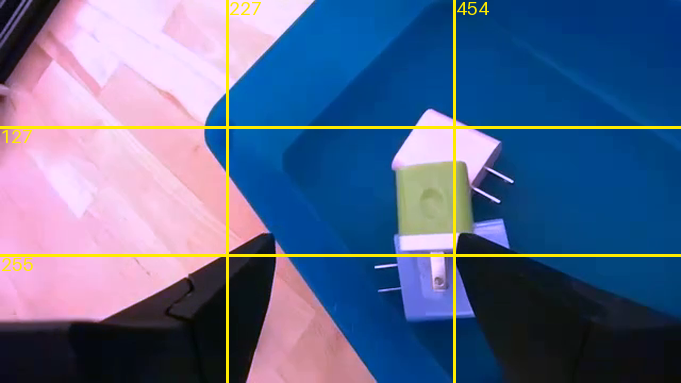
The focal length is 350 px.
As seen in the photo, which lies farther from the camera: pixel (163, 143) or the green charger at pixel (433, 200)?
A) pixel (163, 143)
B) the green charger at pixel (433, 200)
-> A) pixel (163, 143)
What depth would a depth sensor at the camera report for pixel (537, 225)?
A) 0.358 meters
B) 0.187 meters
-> B) 0.187 meters
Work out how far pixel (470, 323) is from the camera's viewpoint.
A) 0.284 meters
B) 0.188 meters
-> B) 0.188 meters
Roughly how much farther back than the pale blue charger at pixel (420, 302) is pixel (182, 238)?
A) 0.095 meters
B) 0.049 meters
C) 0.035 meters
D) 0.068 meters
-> A) 0.095 meters
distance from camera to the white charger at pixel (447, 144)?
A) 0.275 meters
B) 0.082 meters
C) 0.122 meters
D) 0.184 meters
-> D) 0.184 meters
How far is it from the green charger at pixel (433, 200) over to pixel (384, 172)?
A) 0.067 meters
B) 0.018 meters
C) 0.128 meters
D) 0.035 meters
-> A) 0.067 meters
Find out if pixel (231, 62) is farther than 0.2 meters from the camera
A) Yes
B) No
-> A) Yes
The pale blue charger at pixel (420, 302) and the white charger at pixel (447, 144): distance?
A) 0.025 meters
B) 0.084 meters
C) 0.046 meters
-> B) 0.084 meters
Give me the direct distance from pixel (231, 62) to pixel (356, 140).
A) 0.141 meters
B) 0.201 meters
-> A) 0.141 meters
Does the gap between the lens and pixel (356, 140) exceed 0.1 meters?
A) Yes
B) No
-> A) Yes
